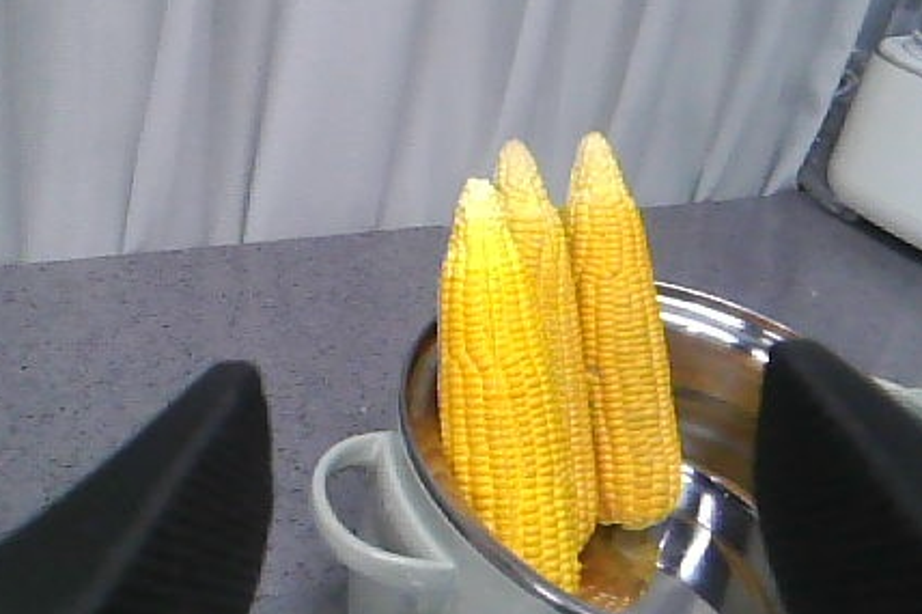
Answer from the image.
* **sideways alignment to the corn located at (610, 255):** right: 5.2 centimeters
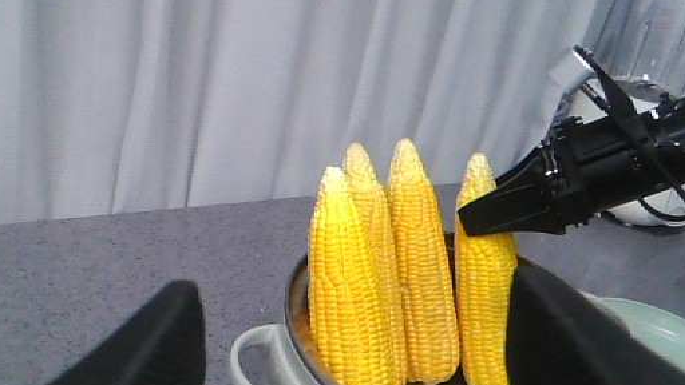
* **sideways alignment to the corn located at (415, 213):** right: 5.2 centimeters
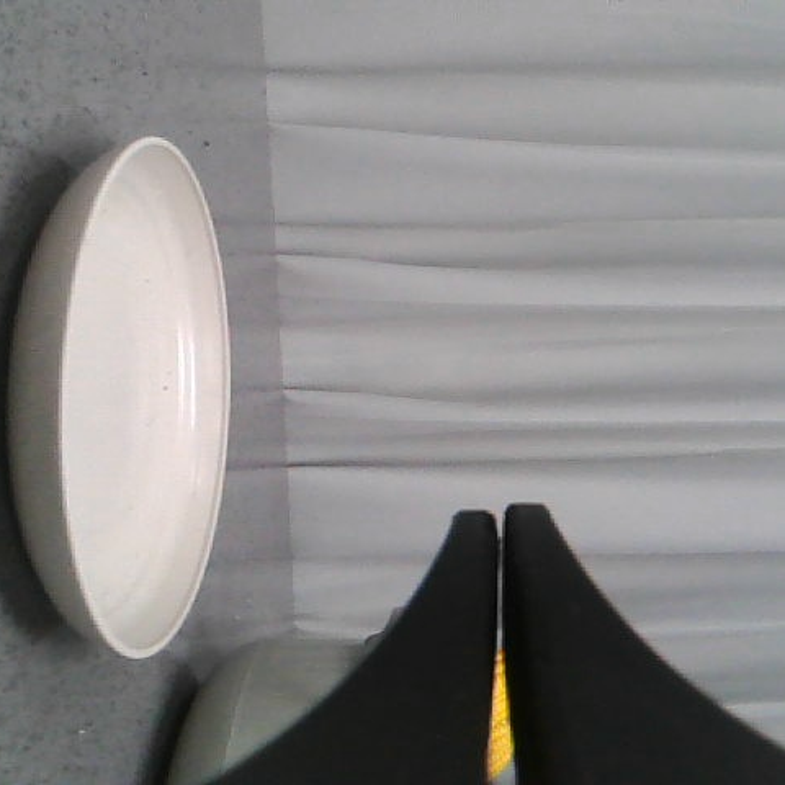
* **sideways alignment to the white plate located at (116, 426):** left: 16.0 centimeters
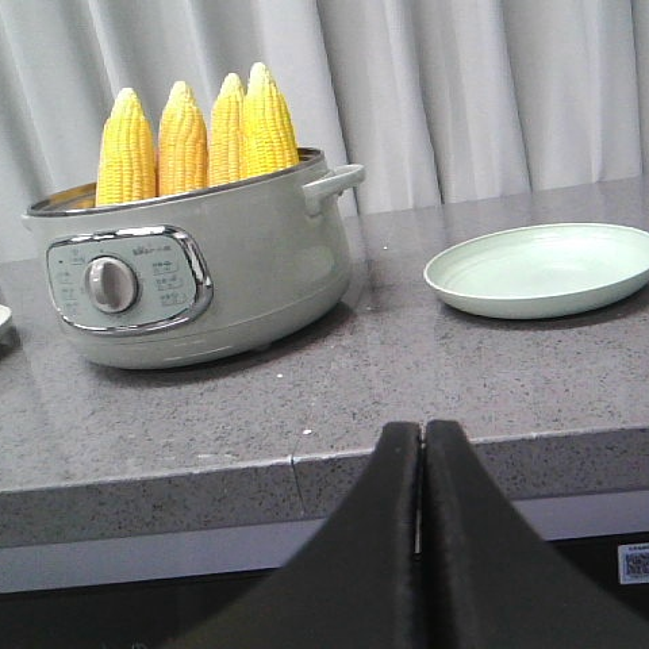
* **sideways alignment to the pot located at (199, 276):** left: 15.3 centimeters
